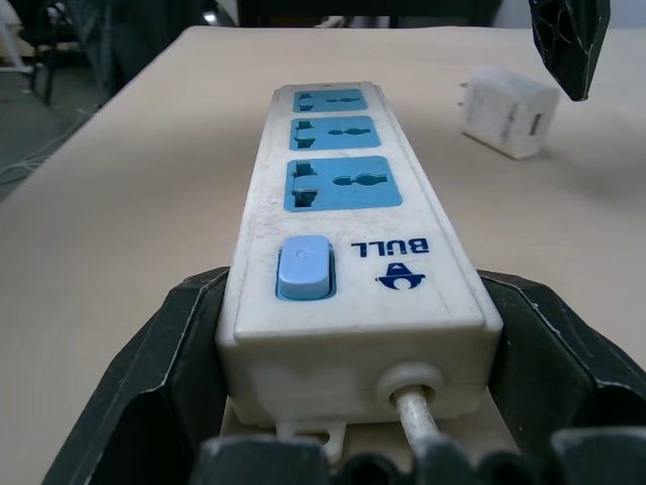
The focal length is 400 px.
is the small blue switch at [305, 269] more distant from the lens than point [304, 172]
No.
